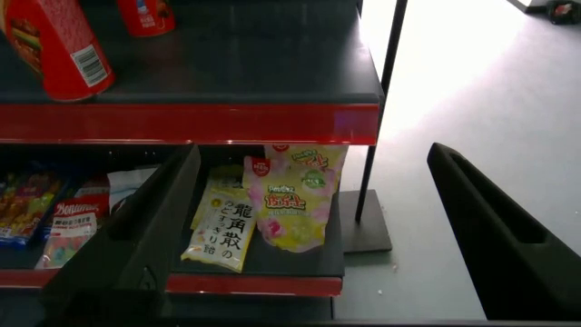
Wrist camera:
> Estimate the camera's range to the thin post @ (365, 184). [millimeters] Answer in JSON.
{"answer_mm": 1038}
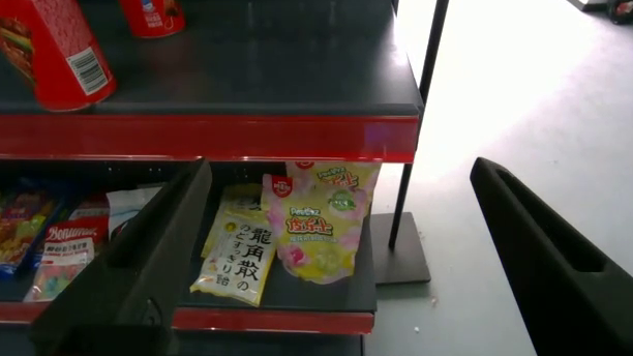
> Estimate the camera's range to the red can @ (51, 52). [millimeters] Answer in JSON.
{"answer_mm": 257}
